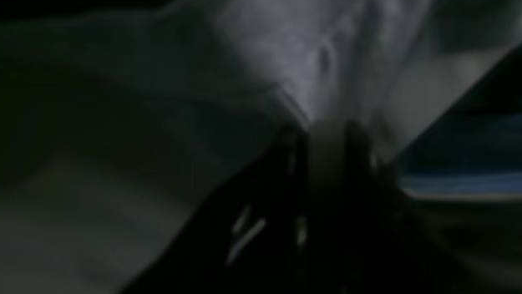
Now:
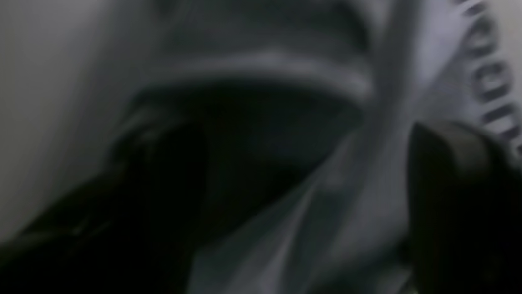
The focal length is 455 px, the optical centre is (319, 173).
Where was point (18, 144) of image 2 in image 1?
out of view
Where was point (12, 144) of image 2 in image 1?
out of view
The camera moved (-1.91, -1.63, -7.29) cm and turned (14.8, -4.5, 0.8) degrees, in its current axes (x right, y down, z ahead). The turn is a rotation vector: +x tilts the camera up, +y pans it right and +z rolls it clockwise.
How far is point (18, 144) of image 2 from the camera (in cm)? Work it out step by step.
Same point in image 1: out of view, so can't triangulate
Estimated depth ≈ 17.2 cm
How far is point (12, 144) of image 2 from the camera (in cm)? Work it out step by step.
Same point in image 1: out of view, so can't triangulate
Estimated depth ≈ 17.1 cm
